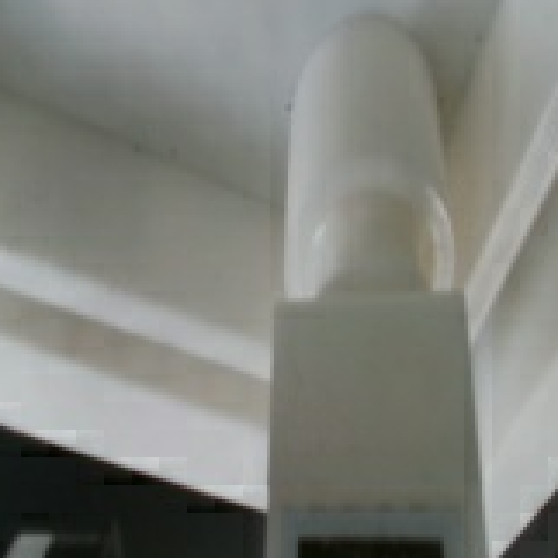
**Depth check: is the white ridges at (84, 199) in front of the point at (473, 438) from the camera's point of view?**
no

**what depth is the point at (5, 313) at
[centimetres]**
The camera is 11.6 centimetres from the point at (5, 313).

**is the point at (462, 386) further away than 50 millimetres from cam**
yes

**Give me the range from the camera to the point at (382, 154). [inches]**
3.9 inches or so.

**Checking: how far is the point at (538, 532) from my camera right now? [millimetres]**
Depth: 198 millimetres.

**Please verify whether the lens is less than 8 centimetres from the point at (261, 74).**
no

